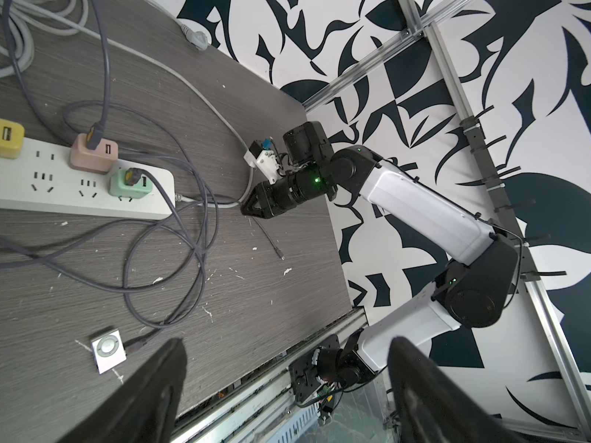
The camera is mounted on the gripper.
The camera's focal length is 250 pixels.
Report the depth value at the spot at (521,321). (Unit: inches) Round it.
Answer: It's roughly 25 in from the lens.
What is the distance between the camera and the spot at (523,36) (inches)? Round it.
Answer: Estimated at 25 in.
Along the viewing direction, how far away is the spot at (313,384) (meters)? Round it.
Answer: 0.55 m from the camera.
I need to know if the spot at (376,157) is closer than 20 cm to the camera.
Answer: no
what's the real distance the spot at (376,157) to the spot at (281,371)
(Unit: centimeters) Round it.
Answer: Around 42 cm.
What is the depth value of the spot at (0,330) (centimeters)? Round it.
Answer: Estimated at 24 cm.
